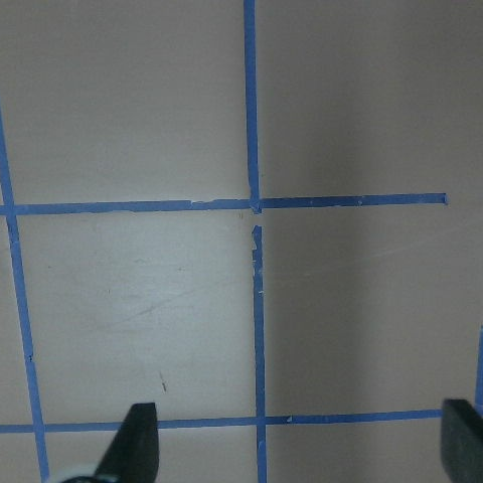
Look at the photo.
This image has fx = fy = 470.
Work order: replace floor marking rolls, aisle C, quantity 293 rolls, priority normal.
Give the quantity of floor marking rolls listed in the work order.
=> 293 rolls
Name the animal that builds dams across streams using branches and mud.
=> The beaver
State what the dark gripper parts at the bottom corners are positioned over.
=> The dark gripper parts are over a pale surface with blue lines on it.
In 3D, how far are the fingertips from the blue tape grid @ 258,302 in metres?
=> 0.321
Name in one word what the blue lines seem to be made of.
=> Tape
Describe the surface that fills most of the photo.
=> It is a flat, pale grey surface marked off with strips of blue.
